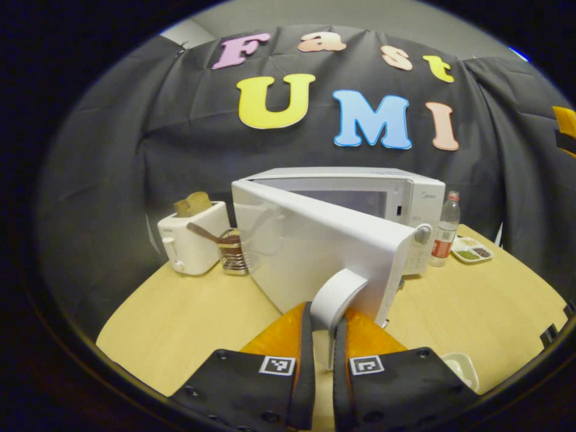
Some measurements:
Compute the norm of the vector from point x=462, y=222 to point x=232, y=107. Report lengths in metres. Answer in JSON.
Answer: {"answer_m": 1.346}
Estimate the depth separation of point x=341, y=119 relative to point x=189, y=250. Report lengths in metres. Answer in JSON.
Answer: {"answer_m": 0.270}
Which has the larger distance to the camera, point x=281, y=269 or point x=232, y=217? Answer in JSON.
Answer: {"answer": "point x=232, y=217"}
